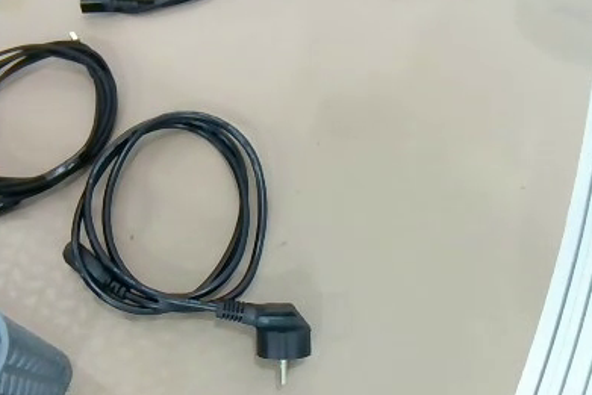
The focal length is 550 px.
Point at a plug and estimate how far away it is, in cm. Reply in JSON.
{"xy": [282, 341], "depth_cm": 35.5}
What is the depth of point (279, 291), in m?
0.40
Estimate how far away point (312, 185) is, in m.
0.42
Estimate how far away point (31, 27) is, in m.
0.47
